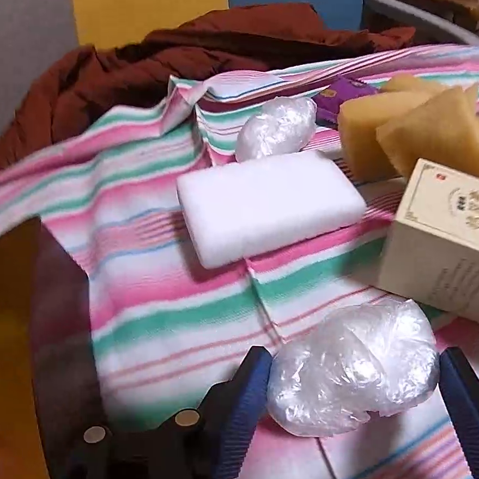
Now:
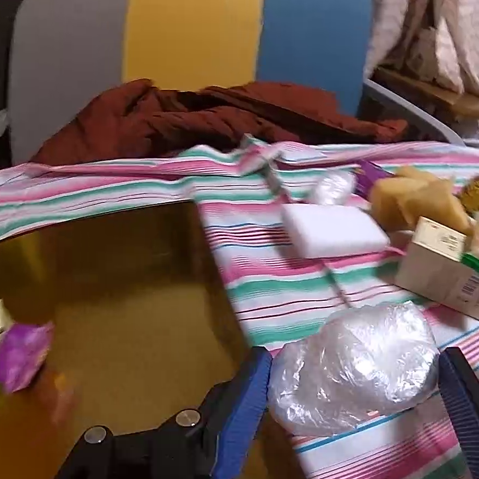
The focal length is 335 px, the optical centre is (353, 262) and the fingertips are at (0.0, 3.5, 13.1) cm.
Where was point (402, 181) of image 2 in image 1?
[387, 98]
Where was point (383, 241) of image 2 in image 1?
[356, 207]
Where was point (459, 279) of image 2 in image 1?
out of view
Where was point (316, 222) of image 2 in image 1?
[227, 200]
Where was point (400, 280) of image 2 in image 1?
[386, 279]
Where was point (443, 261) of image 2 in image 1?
[458, 252]
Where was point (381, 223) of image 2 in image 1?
[355, 171]
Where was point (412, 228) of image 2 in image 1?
[405, 178]
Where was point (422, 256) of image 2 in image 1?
[419, 242]
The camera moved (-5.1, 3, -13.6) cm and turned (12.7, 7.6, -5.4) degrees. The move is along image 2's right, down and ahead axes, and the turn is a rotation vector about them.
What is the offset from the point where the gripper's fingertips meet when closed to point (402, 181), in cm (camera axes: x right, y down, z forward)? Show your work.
Same point in image 1: (387, 98)
Lens distortion: large, but it has little effect on this depth
Corrected for the turn = (387, 98) rotated by (-12.7, -7.6, 5.4) degrees = (352, 185)
Disparity in x = 352 − 402 = -50 px
Pixels from centre = 352 − 353 = -1 px
Depth = (focal length × move right − pixels from centre × move ahead) / disparity = (335 × (-5.1) − (-1) × (-13.6)) / (-50) = (-1708.5 − 13.6) / (-50) = -1722.1 / (-50) = 34.4 cm
Right of the camera ≈ 5.2 cm
Down from the camera ≈ -8.6 cm
Offset = (right, down, depth) − fingertips = (5.2, -8.6, 34.4) − (0.0, 3.5, 13.1) = (5.2, -12.1, 21.3) cm
Would closing now pinch that exact spot? no
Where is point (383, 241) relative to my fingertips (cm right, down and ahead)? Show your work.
Same point in image 1: (356, 207)
Lens distortion: small
Corrected for the turn = (356, 207) rotated by (-12.7, -7.6, 5.4) degrees = (313, 280)
Disparity in x = 313 − 383 = -70 px
Pixels from centre = 313 − 353 = -40 px
Depth = (focal length × move right − pixels from centre × move ahead) / disparity = (335 × (-5.1) − (-40) × (-13.6)) / (-70) = (-1708.5 − 544) / (-70) = -2252.5 / (-70) = 32.2 cm
Right of the camera = (x − centre x) × depth / focal length = (383 − 353) × 32.2 / 335 = 2.9 cm
Down from the camera = (y − centre y) × depth / focal length = (241 − 262) × 32.2 / 335 = -2.0 cm
Offset = (right, down, depth) − fingertips = (2.9, -2.0, 32.2) − (0.0, 3.5, 13.1) = (2.9, -5.5, 19.1) cm
Would closing now pinch that exact spot? no
